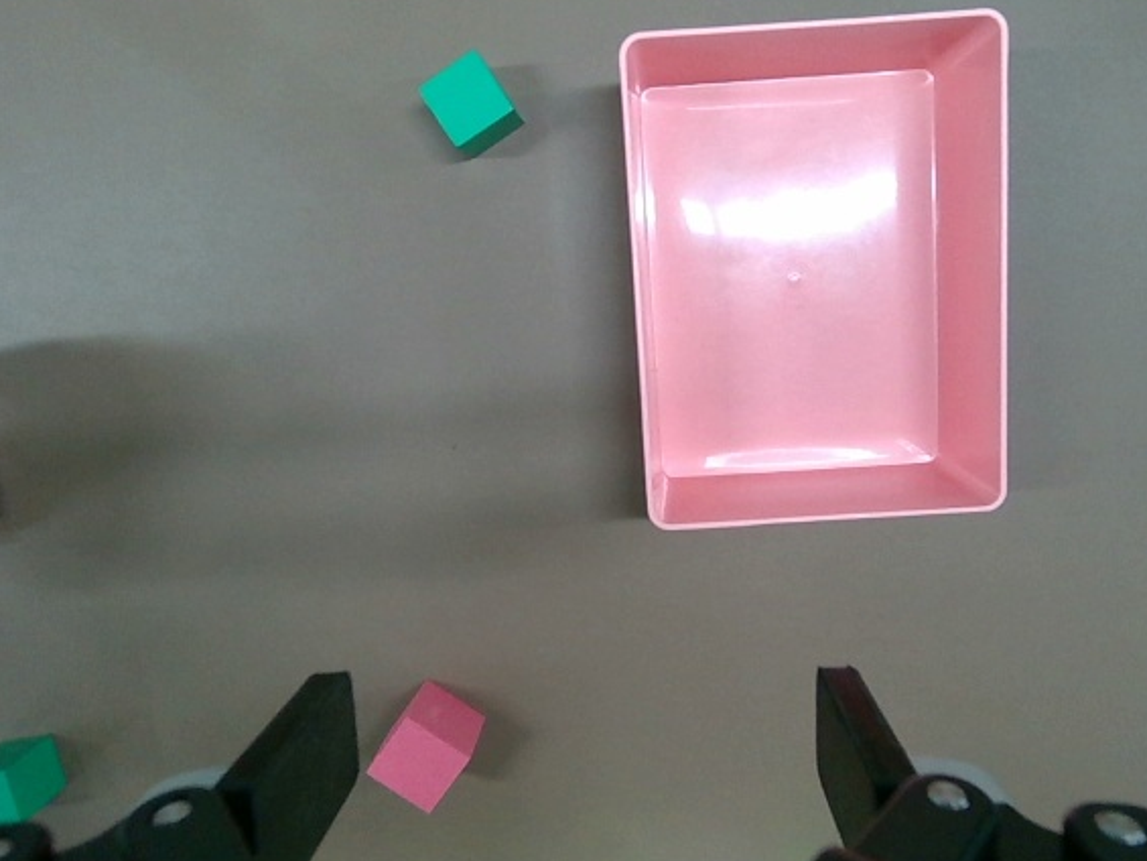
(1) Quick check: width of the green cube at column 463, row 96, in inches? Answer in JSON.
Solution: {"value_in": 1.9}
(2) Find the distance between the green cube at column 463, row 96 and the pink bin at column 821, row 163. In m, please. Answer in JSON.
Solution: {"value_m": 0.265}
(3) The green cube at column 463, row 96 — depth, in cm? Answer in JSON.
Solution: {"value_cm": 54.1}
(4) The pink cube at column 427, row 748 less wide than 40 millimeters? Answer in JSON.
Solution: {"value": false}
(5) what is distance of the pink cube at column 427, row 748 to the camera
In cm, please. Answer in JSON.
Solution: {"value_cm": 60.4}
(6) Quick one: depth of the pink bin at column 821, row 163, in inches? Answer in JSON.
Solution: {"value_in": 23.2}
